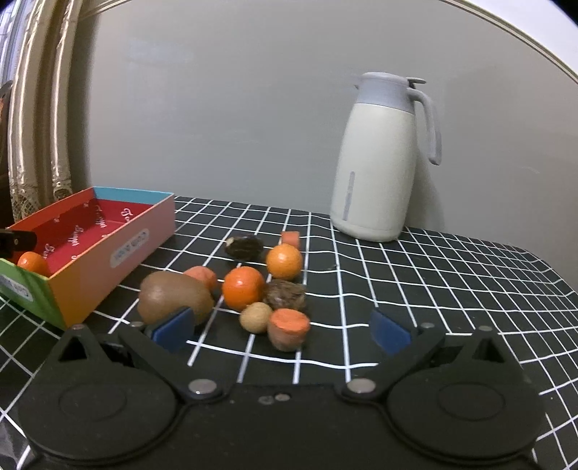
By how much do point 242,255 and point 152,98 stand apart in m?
0.46

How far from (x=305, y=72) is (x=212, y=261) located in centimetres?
38.8

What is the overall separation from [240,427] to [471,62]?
649 mm

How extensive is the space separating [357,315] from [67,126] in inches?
33.92

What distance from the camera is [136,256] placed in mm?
267

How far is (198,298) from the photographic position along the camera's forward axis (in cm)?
19.0

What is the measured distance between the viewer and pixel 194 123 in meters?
0.50

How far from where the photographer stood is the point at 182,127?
50.7 cm

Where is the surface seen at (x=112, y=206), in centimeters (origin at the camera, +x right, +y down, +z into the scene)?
(-26.9, -5.8, 36.0)

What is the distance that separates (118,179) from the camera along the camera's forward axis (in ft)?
1.89

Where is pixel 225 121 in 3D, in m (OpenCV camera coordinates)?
(-0.115, -0.246, 0.492)

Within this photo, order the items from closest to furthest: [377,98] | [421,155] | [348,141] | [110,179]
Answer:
[377,98] → [348,141] → [421,155] → [110,179]

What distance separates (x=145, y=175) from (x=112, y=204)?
233mm

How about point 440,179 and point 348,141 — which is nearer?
point 348,141

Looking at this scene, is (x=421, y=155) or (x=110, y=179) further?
(x=110, y=179)

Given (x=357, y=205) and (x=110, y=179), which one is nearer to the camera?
(x=357, y=205)

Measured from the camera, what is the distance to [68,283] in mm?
161

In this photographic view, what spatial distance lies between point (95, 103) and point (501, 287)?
948 millimetres

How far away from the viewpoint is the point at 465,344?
0.07 m

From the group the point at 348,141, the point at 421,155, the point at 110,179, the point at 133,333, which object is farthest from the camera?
the point at 110,179

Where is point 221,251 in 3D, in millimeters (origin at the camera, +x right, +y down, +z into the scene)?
(-78, 9, 333)

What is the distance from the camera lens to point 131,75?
46.8cm

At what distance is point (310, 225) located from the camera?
43.4cm
